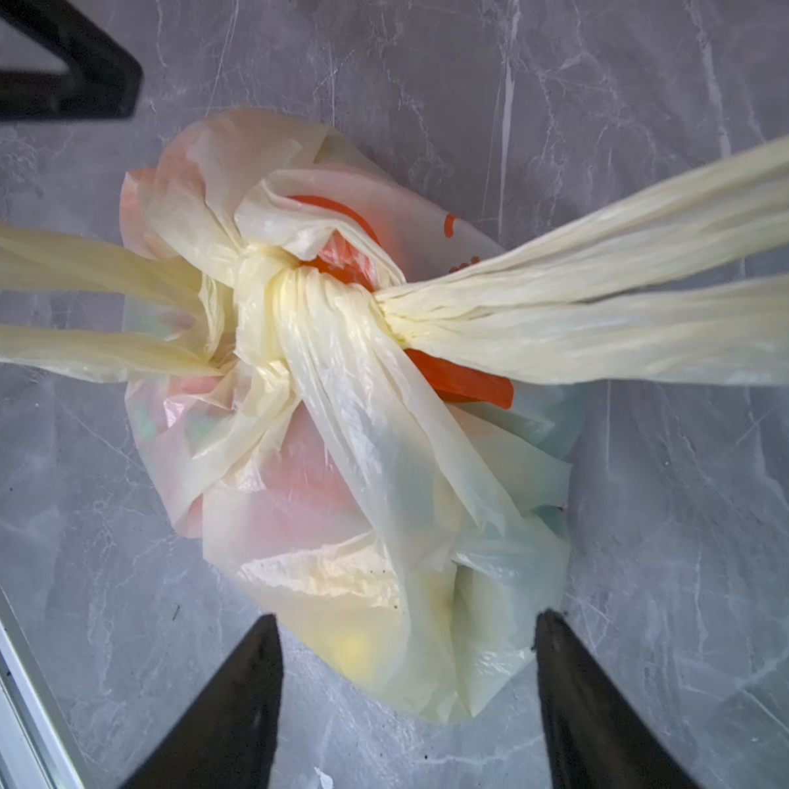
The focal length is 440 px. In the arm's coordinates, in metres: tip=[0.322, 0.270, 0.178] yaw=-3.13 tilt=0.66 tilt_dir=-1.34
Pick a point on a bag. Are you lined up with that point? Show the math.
Bag: pixel (374, 505)
Spot straight below the gripper: (438, 577)
Gap right in the image ~ -0.017 m
Gap up in the image ~ 0.022 m
Image right, in the arm's axes = (cos(yaw), sin(yaw)) = (cos(-3.13), sin(-3.13)) = (-1.000, -0.012)
Image up, in the arm's axes = (-sin(yaw), cos(yaw)) = (0.012, -1.000)
Move = gap right * image right + gap up * image up = -0.017 * (-1.000, -0.012) + 0.022 * (0.012, -1.000) = (0.017, -0.022) m
Goal = tip + move = (0.322, 0.270) + (0.017, -0.022) = (0.339, 0.248) m
Length of the move = sqrt(0.017**2 + (-0.022)**2) = 0.028 m
Lined up (within 0.02 m)? 0.028 >= 0.02, so no
